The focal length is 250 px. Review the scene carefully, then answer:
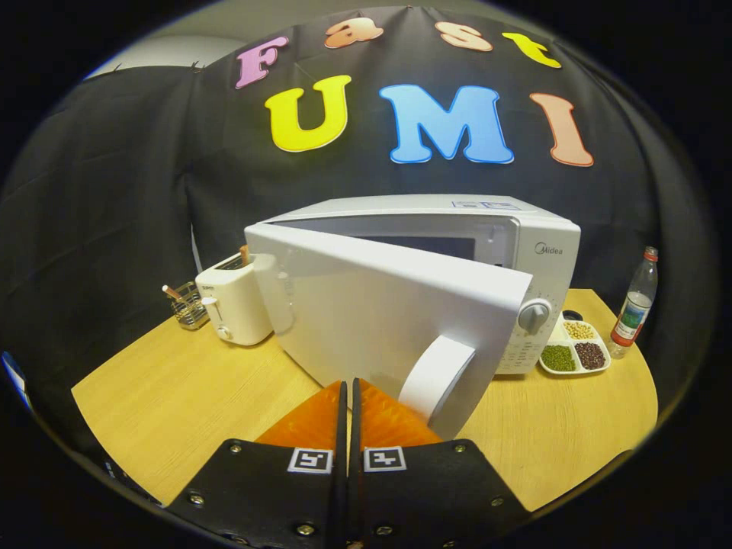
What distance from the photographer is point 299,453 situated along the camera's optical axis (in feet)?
0.201

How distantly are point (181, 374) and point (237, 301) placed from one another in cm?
19.7

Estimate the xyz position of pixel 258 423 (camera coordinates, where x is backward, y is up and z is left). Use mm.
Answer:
(-239, -214, 133)

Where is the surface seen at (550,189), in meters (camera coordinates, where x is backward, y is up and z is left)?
(-0.494, 0.264, -0.493)

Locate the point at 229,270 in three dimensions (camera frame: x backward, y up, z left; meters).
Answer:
(-0.397, 0.011, 0.242)

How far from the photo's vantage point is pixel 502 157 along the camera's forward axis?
51.4 cm

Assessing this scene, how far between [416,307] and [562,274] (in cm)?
17.5

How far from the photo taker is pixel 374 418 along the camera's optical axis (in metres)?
0.096

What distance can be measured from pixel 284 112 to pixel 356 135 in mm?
280

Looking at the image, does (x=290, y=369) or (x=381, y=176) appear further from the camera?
(x=381, y=176)

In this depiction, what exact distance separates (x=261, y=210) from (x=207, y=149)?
40.8 centimetres

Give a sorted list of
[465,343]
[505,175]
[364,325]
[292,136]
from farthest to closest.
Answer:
[292,136]
[505,175]
[364,325]
[465,343]

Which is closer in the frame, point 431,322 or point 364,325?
point 431,322

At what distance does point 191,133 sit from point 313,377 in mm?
1120

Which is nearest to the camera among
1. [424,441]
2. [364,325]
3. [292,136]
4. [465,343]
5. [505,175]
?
[424,441]

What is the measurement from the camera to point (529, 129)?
0.443 meters

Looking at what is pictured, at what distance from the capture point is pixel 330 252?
6.52 inches

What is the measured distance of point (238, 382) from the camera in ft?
1.039

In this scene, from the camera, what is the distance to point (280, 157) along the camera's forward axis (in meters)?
0.681

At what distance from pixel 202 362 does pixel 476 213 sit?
0.499 meters

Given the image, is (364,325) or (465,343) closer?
(465,343)

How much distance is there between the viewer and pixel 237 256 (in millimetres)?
474

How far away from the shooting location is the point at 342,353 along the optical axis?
0.201m
